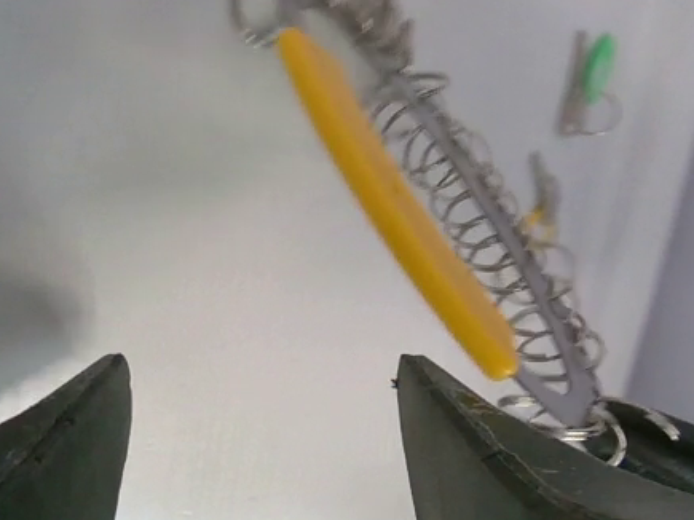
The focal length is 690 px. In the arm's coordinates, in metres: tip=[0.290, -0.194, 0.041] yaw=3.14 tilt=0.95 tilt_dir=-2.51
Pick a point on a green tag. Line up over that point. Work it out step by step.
Green tag: pixel (597, 69)
Where the gripper would land: (152, 328)
Gap right in the picture ≈ 0.309 m
Gap up in the picture ≈ 0.046 m
Picture right, in the arm's axes = (cos(yaw), sin(yaw)) = (cos(3.14), sin(3.14)) = (-1.000, 0.002)
Picture up, in the arm's axes = (-sin(yaw), cos(yaw)) = (-0.002, -1.000)
Move = gap right × picture right + gap up × picture up = 0.309 × (-1.000, 0.002) + 0.046 × (-0.002, -1.000) = (-0.309, -0.045) m
New position = tip + move = (0.290, -0.194) + (-0.309, -0.045) = (-0.019, -0.239) m
Distance to move = √((-0.309)² + (-0.045)²) = 0.312 m
Lined up to begin with (within 0.02 m)? 0.312 ≥ 0.02, so no
